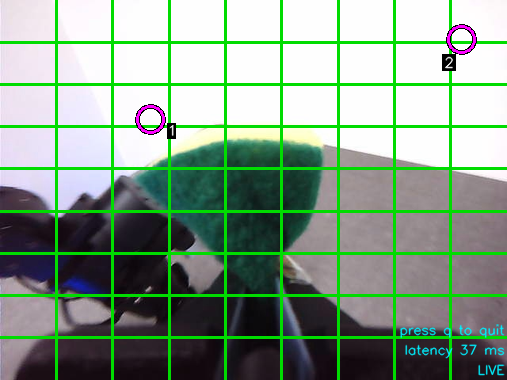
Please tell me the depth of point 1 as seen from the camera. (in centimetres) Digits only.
105
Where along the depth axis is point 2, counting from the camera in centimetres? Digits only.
58
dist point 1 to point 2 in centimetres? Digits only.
80
